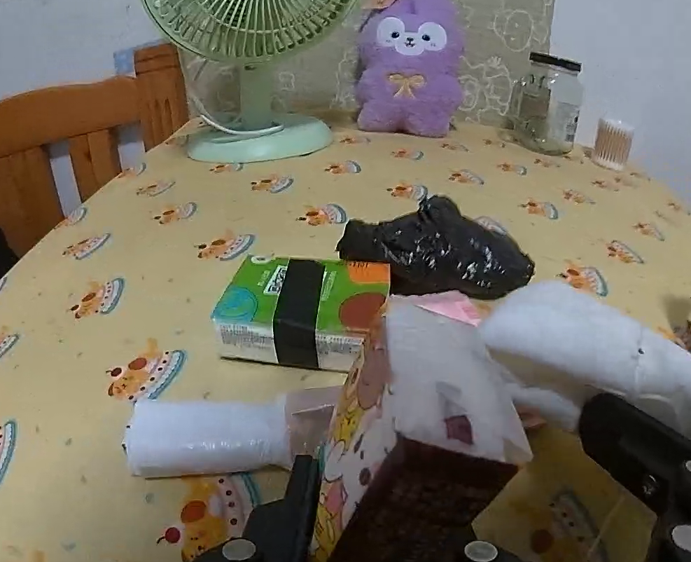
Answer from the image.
Prompt: In this picture, how far from the camera is the cotton swab tub at pixel (613, 143), in centimeters?
Response: 50.3 cm

Prompt: What's the distance to the green fan at pixel (251, 14) from the camera position, in centimeters?
Response: 32.1 cm

Prompt: Work out how far the cartoon-printed tissue pack at pixel (420, 422) is from the camera's viewpoint. (in centimeters)
Response: 5.9 cm

Prompt: distance camera the crumpled black plastic bag at pixel (433, 249)
(in centimeters)
Response: 21.0 cm

Prompt: camera to the purple plush at pixel (409, 63) distance pls
(in centimeters)
Response: 49.2 cm

Prompt: What's the distance to the spot at pixel (553, 175) from the camera position, in centimeters?
Response: 43.7 cm

Prompt: What distance is the spot at pixel (206, 533) from the camera at, in centimeters?
Response: 11.4 cm

Prompt: What distance separates the spot at pixel (349, 203) from the camera, in centimeters?
Response: 33.0 cm

